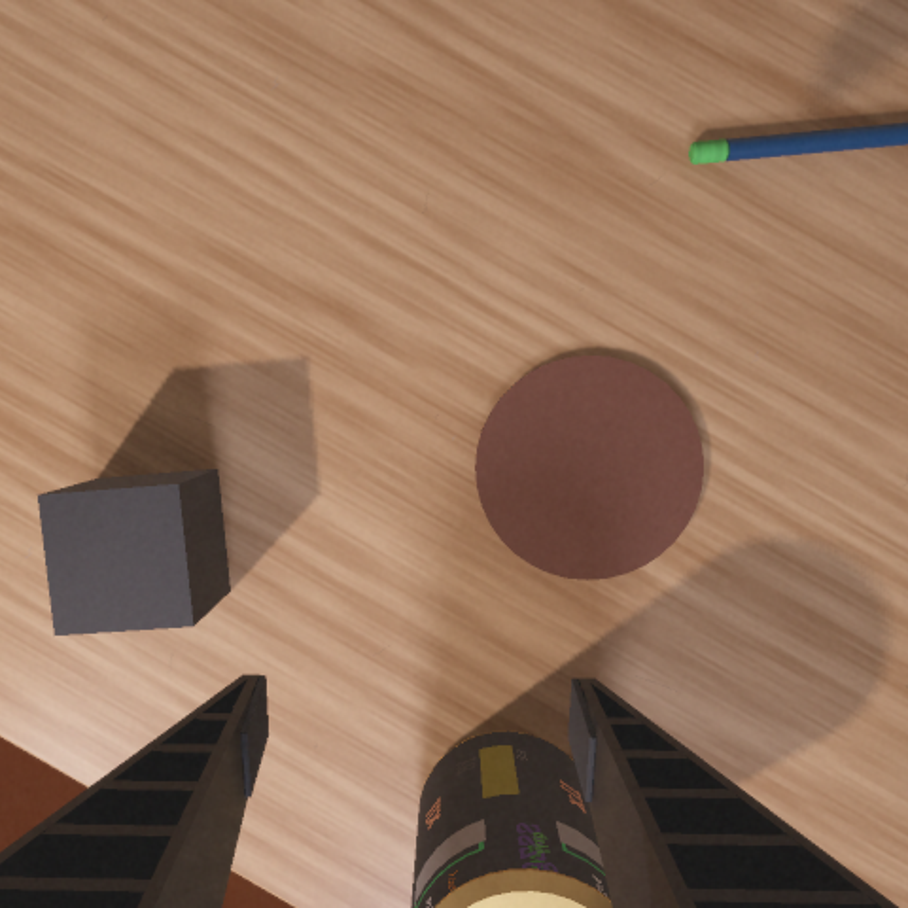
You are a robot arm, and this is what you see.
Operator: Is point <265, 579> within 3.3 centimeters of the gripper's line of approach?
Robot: no
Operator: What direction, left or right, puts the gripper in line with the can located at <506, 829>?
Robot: right
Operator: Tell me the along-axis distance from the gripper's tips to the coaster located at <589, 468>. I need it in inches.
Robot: about 7 inches
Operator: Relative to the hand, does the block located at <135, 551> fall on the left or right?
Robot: left
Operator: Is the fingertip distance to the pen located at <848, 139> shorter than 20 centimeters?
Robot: no
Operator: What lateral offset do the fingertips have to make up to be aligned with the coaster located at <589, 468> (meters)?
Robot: right: 0.07 meters
